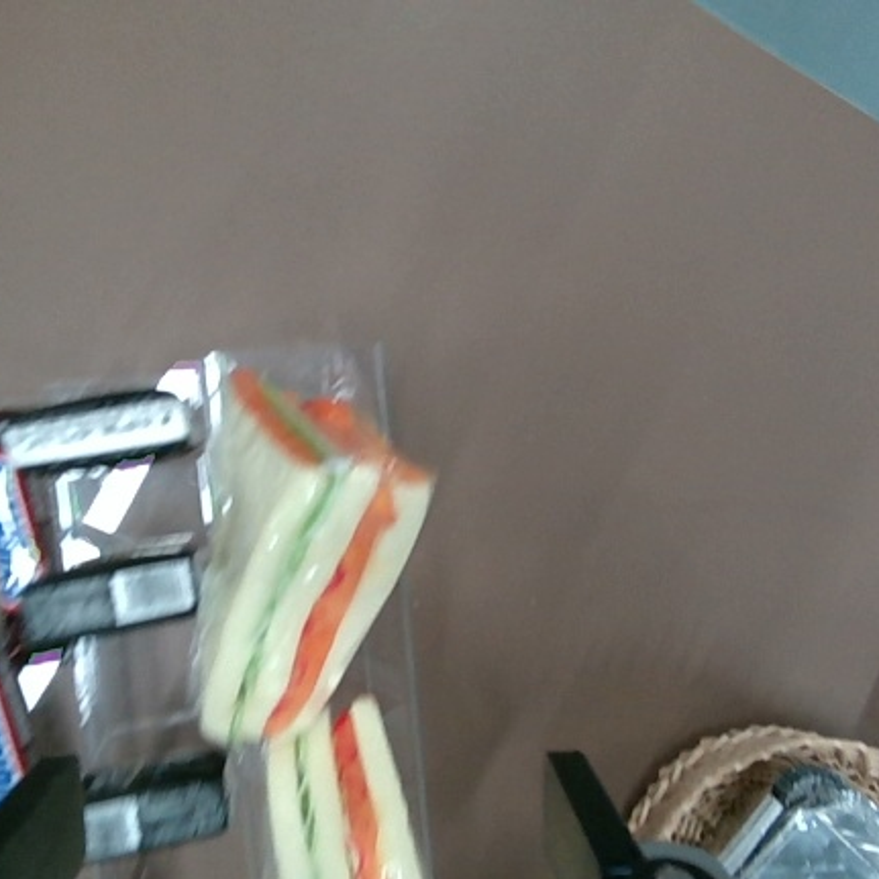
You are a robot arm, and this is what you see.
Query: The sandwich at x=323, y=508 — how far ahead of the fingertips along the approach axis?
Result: 0.082 m.
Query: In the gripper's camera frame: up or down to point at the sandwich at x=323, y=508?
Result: Up.
